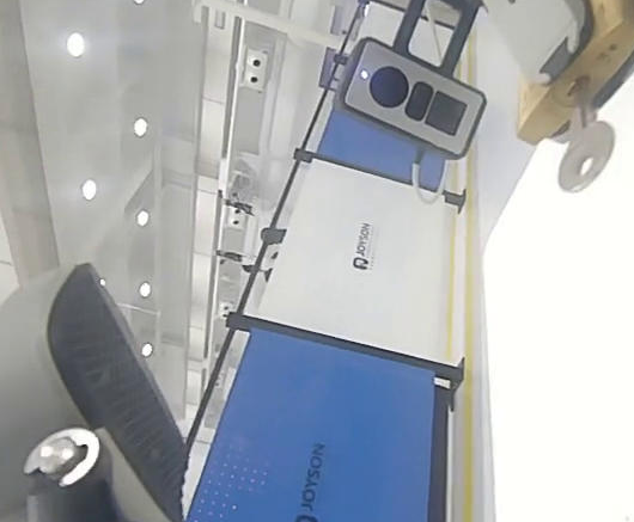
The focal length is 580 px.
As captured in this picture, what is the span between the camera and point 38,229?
16.912ft

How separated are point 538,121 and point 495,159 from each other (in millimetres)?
3319

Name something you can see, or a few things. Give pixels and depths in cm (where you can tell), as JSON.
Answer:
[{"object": "key", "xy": [586, 153]}, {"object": "brass lock", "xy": [592, 56], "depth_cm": 13.3}]

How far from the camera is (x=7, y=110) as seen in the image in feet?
15.444

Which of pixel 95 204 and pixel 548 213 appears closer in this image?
pixel 548 213

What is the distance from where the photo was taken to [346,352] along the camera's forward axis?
8.855 ft

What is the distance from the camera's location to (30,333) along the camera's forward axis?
0.310 ft

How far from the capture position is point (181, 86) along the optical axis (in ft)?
18.465

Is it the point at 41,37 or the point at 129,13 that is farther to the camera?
the point at 129,13

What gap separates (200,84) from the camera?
5601 mm

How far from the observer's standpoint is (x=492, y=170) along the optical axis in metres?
3.295

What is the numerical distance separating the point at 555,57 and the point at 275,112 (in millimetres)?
5446

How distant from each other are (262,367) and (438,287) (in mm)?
1132

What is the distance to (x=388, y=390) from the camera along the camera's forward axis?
260.7 centimetres

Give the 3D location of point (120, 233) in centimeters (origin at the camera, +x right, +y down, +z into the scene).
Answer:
(-183.7, -25.6, 583.6)

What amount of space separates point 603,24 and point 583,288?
42.3 cm

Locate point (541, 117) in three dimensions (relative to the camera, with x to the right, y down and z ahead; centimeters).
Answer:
(6.1, -4.0, 15.2)

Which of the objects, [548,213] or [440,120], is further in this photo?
[548,213]
